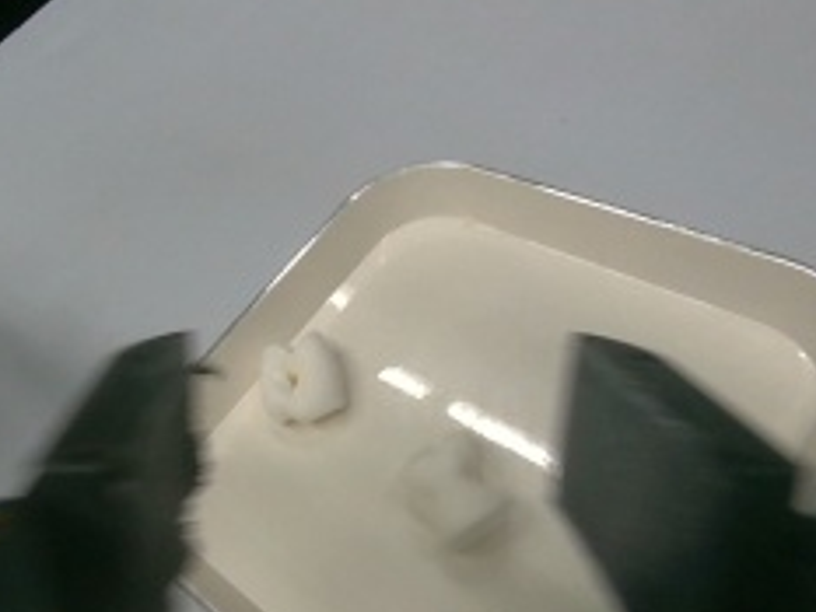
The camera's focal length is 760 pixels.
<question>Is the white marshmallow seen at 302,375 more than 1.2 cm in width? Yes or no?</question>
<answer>yes</answer>
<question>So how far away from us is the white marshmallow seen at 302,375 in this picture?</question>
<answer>approx. 21.9 cm</answer>
